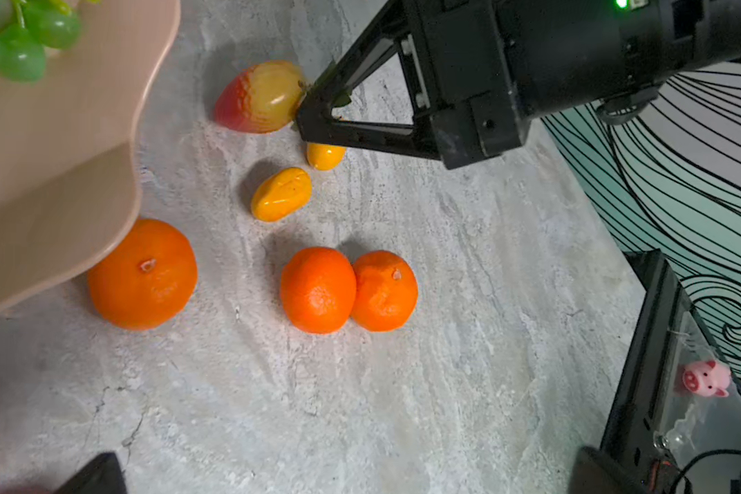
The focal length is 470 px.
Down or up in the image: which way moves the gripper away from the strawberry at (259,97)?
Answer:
Down
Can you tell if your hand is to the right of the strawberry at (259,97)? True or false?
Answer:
True
